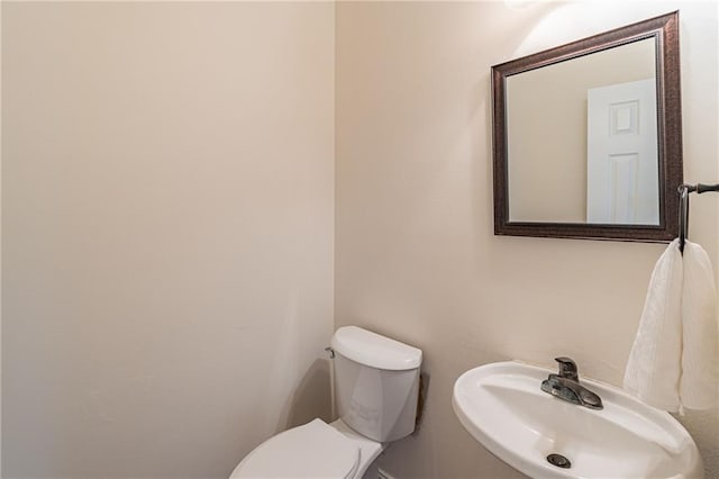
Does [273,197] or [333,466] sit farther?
[273,197]

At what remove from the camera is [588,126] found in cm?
96

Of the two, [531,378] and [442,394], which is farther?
[442,394]

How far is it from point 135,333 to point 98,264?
0.27m

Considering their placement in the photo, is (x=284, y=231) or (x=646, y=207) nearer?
(x=646, y=207)

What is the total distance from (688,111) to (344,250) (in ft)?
4.21

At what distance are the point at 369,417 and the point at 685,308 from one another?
1.05 metres

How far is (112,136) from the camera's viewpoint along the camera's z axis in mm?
1155

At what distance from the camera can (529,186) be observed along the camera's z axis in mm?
1075

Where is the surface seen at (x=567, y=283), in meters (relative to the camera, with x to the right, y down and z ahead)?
(0.60, 0.13, 1.01)

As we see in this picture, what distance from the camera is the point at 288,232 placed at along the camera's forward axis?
1.60 metres

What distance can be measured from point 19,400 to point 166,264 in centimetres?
55

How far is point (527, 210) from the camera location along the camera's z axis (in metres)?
1.08

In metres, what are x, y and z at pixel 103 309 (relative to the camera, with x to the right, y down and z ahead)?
(-0.85, 0.23, 1.16)

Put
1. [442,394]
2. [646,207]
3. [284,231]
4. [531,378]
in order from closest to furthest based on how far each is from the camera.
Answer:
[646,207]
[531,378]
[442,394]
[284,231]

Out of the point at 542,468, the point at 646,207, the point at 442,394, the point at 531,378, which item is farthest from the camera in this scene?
the point at 442,394

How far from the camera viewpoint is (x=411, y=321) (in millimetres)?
1424

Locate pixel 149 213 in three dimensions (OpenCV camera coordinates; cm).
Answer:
(-74, -9, 123)

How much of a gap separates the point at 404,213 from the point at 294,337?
779 millimetres

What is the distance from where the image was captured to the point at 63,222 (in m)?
1.09

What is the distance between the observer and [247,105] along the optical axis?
145 cm

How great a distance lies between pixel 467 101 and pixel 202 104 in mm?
982

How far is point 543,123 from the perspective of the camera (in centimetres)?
104
